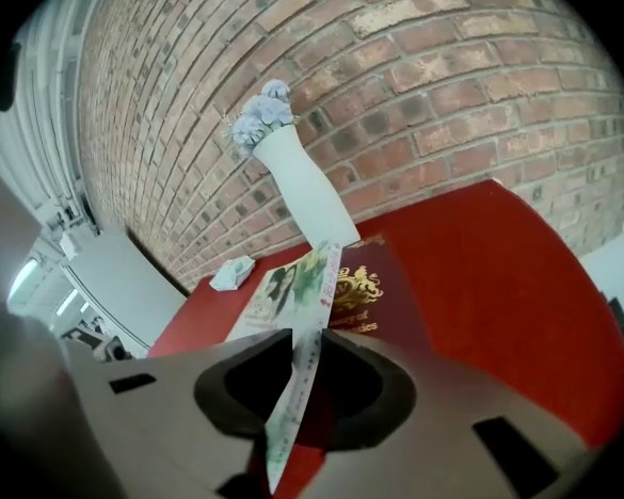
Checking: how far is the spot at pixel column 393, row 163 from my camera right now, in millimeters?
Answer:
Estimated at 270 mm.
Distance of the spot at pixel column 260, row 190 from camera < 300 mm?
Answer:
no
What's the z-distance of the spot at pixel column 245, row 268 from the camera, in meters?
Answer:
Roughly 0.462 m from the viewpoint.
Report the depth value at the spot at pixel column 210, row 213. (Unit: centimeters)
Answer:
Depth: 48.7 cm.
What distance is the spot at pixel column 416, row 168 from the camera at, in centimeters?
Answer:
It's about 26.1 cm away.
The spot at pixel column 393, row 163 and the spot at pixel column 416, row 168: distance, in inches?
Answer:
My estimate is 1.9 in.
